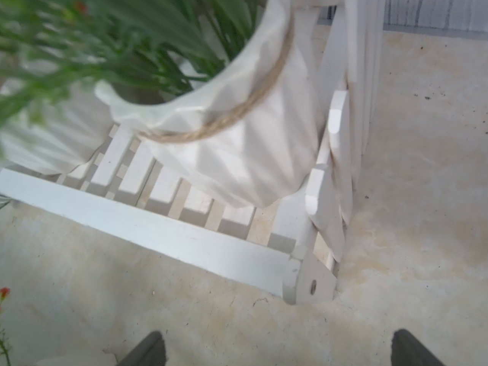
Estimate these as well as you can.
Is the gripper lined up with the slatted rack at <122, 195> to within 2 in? no
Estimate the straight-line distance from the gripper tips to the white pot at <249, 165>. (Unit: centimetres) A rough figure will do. 6
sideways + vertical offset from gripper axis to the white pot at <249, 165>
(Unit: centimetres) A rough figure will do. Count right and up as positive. -1, 5
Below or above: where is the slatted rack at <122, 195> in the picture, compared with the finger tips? above
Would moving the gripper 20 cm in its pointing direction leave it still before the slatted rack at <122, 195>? no
